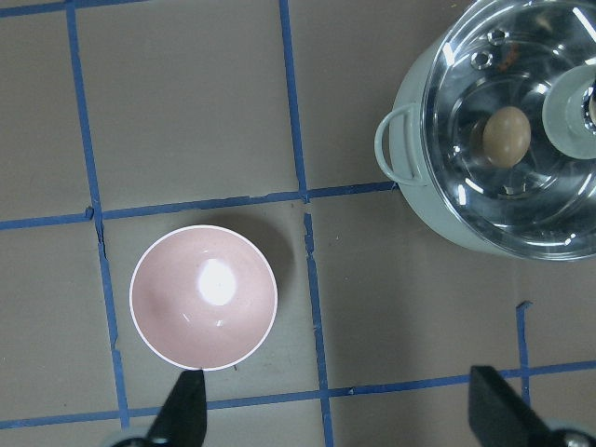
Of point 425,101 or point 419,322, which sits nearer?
point 425,101

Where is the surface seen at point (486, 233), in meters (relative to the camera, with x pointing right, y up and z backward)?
(0.158, -0.007, -0.367)

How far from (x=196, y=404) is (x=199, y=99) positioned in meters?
0.413

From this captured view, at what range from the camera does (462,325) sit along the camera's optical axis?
50.6 cm

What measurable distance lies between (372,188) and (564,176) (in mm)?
198

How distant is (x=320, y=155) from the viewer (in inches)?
19.38

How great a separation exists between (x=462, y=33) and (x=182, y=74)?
0.969 ft

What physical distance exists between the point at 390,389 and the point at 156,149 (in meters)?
0.390

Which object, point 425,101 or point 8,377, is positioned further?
point 8,377

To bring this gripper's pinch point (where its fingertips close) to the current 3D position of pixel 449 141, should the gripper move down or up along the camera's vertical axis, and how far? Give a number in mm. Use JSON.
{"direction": "up", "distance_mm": 144}

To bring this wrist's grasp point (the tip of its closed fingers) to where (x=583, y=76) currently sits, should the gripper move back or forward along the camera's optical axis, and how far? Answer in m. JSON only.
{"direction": "forward", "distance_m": 0.157}

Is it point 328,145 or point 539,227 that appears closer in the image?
point 539,227

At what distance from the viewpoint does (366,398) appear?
1.677 feet

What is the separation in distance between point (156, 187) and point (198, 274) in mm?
110

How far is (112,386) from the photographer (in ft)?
1.672

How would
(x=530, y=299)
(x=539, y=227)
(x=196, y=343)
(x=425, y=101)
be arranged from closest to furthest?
(x=425, y=101)
(x=539, y=227)
(x=196, y=343)
(x=530, y=299)

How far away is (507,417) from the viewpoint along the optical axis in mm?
119

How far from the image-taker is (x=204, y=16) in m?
0.482

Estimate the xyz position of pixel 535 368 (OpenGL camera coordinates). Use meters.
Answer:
(0.278, -0.169, -0.509)

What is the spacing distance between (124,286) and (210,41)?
0.973 ft

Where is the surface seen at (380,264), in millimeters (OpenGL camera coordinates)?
(93, -45, -501)

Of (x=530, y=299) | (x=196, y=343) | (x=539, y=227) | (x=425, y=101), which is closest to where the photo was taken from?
(x=425, y=101)

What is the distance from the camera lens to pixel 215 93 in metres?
0.487

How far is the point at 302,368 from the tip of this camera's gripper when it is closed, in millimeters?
366

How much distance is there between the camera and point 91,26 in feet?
1.579

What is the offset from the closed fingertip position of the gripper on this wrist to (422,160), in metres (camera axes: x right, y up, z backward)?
(0.090, 0.111, -0.201)

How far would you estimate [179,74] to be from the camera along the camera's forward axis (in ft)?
1.593
